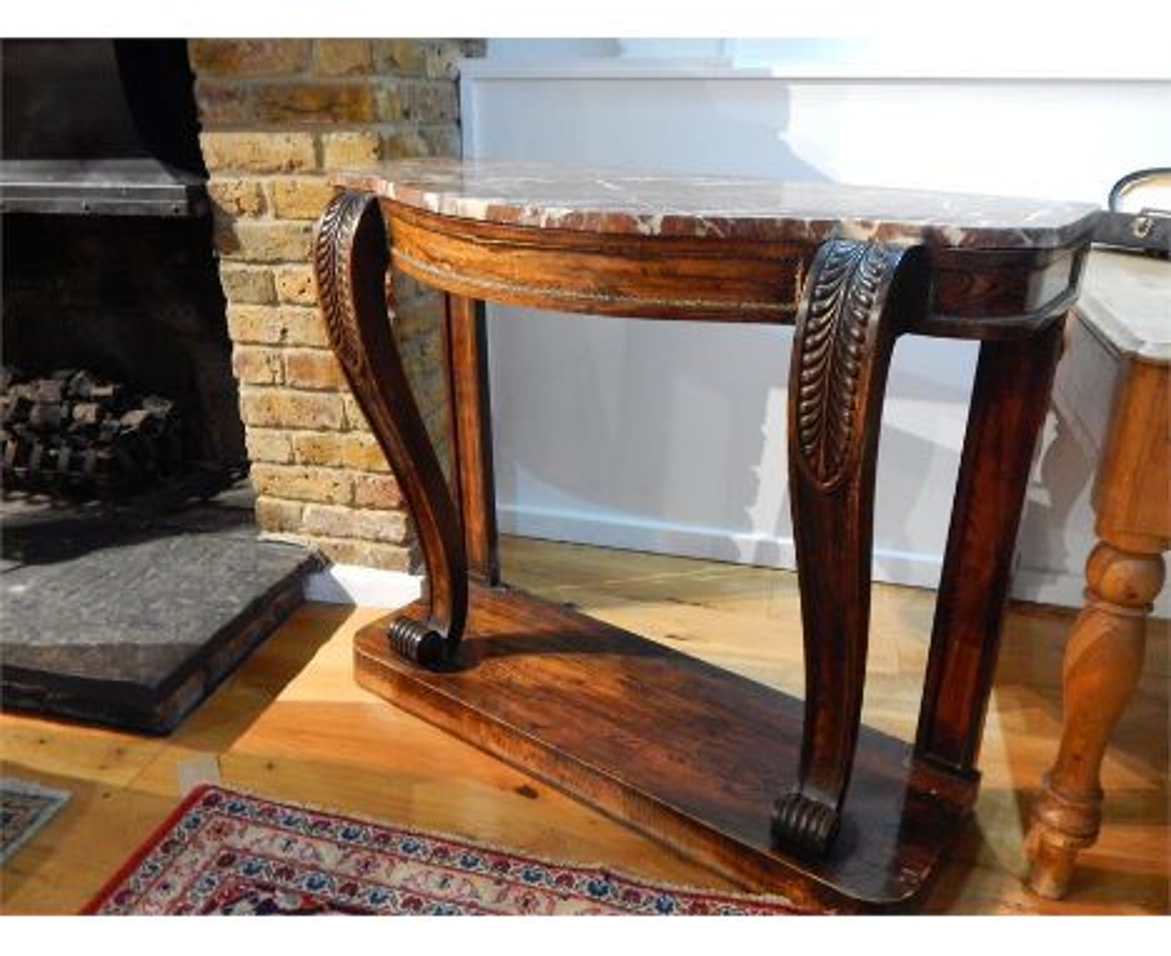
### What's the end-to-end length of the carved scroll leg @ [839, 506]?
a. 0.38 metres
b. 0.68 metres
b

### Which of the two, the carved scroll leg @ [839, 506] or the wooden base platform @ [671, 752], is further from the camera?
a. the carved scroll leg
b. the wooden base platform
b

